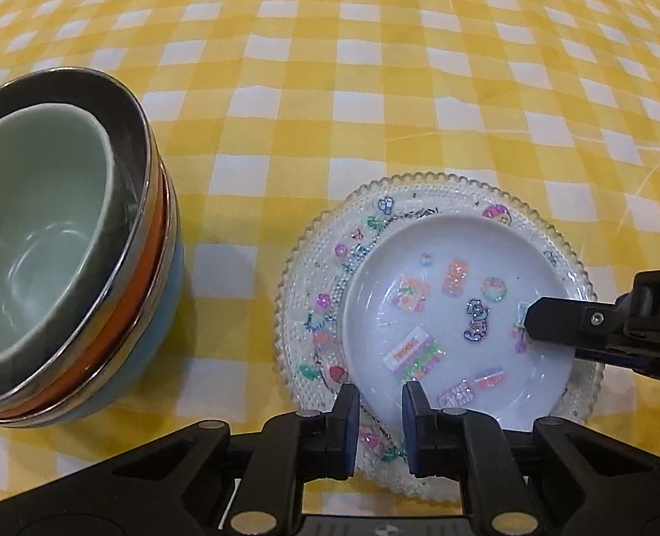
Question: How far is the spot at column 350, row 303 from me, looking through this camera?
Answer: 176 mm

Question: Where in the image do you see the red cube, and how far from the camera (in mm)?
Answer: Can't see any red cube

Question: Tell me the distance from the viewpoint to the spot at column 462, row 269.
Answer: 180 mm

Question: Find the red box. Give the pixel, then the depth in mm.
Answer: No red box in view

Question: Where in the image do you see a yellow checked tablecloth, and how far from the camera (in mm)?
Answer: column 414, row 69, 274 mm

